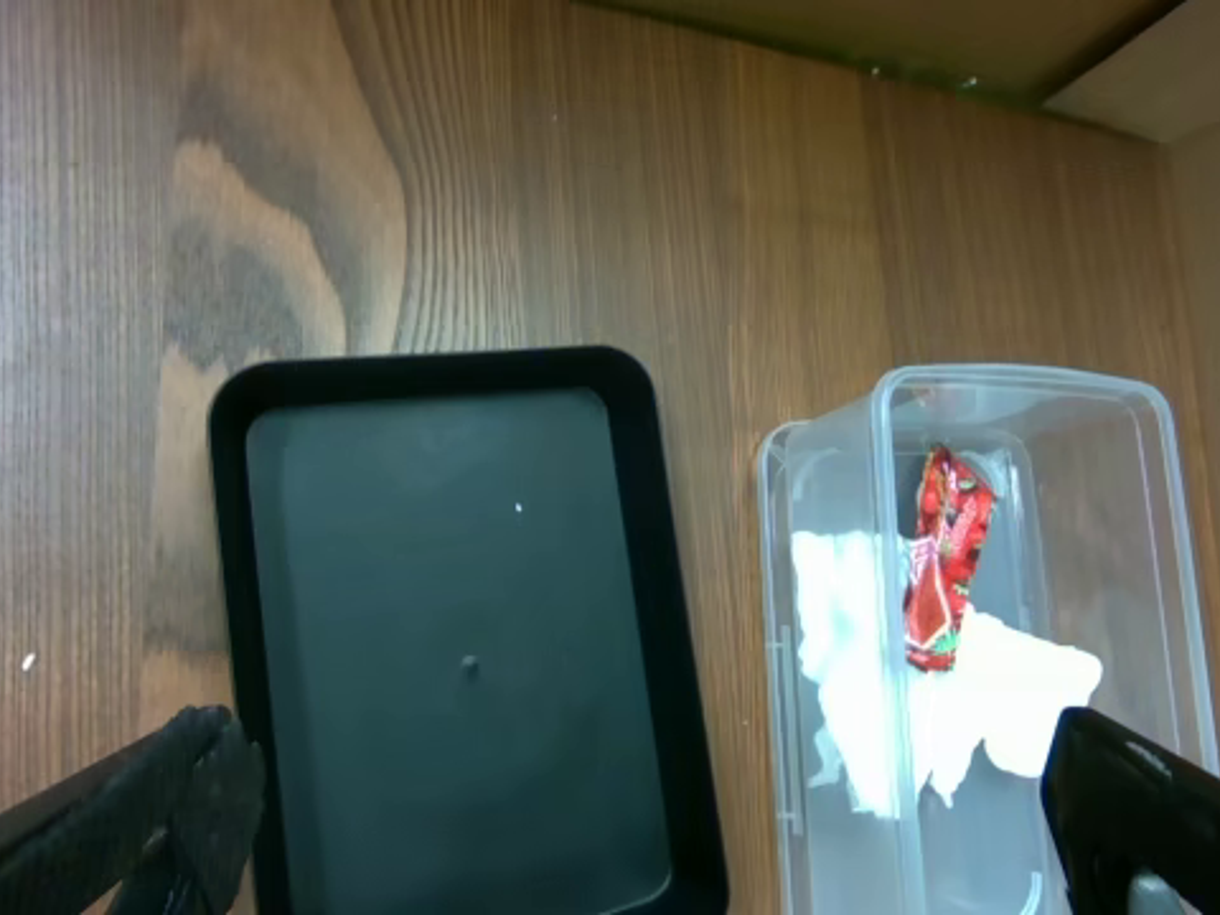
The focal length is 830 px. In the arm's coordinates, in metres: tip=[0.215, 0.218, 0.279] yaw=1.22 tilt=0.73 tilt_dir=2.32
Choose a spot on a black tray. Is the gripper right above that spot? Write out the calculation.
Black tray: pixel (461, 631)
Where the gripper would land: (396, 644)
Gap right in the image ≈ 0.028 m
Gap up in the image ≈ 0.005 m
Image right, in the arm's axes = (cos(yaw), sin(yaw)) = (cos(1.22), sin(1.22)) = (0.344, 0.939)
Image up, in the arm's axes = (-sin(yaw), cos(yaw)) = (-0.939, 0.344)
Move = gap right * image right + gap up * image up = 0.028 * (0.344, 0.939) + 0.005 * (-0.939, 0.344) = (0.005, 0.028) m
Target = tip + move = (0.215, 0.218) + (0.005, 0.028) = (0.220, 0.246) m
Length of the move = sqrt(0.005^2 + 0.028^2) = 0.028 m
Lined up (within 0.02 m)? 0.028 >= 0.02, so no
